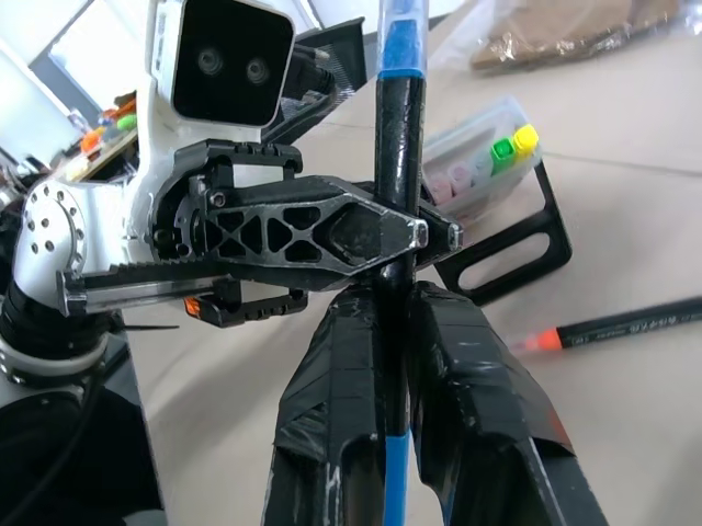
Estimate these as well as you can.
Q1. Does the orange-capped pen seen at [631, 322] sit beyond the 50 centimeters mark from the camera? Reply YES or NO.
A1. NO

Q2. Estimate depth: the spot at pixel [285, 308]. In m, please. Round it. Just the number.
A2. 0.16

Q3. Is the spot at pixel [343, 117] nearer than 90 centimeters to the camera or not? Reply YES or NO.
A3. YES

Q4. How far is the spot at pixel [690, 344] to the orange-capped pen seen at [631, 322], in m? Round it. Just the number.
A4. 0.02

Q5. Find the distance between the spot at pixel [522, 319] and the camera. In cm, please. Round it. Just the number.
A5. 23

